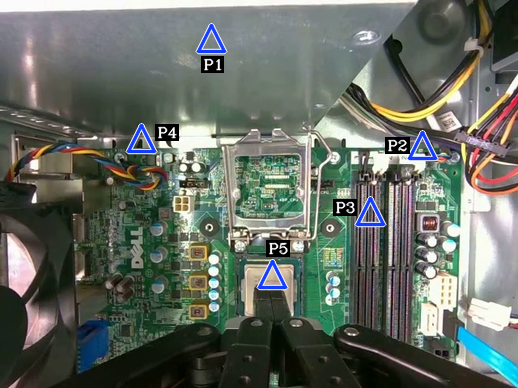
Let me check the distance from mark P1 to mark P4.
My estimate is 154 mm.
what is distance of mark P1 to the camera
Maybe 69 mm.
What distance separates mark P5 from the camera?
It's 195 mm away.
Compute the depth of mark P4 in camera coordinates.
Maybe 208 mm.
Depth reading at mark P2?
The depth is 202 mm.
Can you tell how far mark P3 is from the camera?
192 mm from the camera.
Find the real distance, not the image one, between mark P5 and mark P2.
Roughly 125 mm in a straight line.
